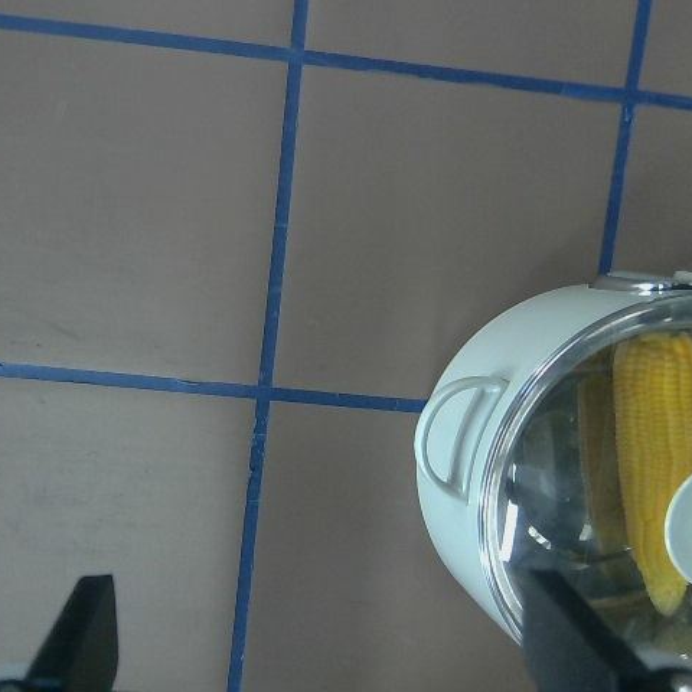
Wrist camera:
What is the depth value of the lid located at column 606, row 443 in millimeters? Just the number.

462

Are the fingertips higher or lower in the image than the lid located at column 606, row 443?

lower

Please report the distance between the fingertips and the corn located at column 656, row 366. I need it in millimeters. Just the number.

339

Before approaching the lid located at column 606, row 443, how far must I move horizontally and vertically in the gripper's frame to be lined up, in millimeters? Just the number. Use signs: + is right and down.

(226, 40)

